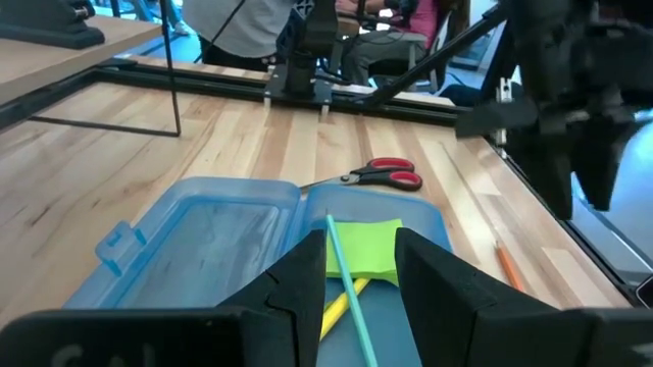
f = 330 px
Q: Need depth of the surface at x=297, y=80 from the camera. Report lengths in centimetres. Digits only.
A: 60.0
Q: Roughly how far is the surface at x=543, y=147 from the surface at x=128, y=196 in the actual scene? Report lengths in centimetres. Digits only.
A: 39.2
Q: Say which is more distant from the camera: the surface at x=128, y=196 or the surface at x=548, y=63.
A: surface at x=128, y=196
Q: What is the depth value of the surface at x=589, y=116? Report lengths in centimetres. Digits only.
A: 24.2
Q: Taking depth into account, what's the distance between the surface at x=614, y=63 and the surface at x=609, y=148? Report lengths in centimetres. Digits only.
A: 6.8
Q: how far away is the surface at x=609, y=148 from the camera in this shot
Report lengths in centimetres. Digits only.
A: 25.5
